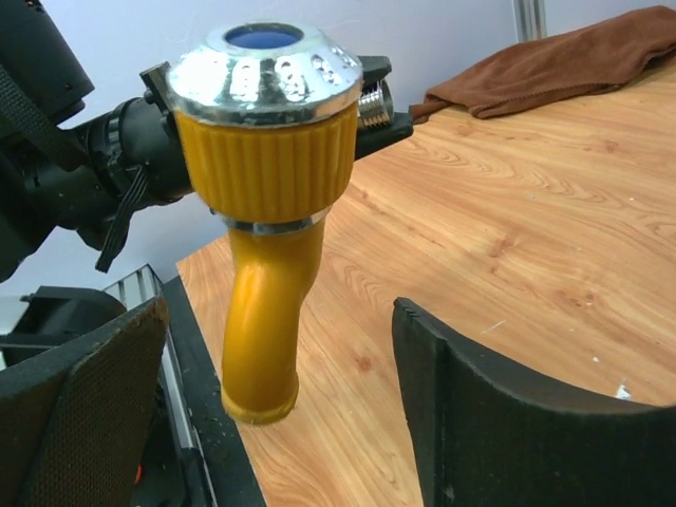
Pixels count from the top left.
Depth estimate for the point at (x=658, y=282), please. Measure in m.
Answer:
Relative to the camera, the point at (x=658, y=282) sits at a depth of 0.347 m.
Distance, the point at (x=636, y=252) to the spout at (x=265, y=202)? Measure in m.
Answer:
The distance from the point at (x=636, y=252) to the spout at (x=265, y=202) is 0.378 m.
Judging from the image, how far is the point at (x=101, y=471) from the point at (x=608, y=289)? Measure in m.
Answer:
The distance from the point at (x=101, y=471) to the point at (x=608, y=289) is 0.365 m.
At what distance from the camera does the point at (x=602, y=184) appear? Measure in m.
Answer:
In this image, the depth of the point at (x=602, y=184) is roughly 0.453 m.
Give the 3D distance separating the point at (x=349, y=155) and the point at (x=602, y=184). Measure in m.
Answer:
The distance of the point at (x=349, y=155) from the point at (x=602, y=184) is about 0.442 m.
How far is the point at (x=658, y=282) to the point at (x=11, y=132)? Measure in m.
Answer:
The direct distance between the point at (x=658, y=282) and the point at (x=11, y=132) works out to 0.425 m.
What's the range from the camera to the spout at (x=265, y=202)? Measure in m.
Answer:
The spout at (x=265, y=202) lies at roughly 0.088 m from the camera.
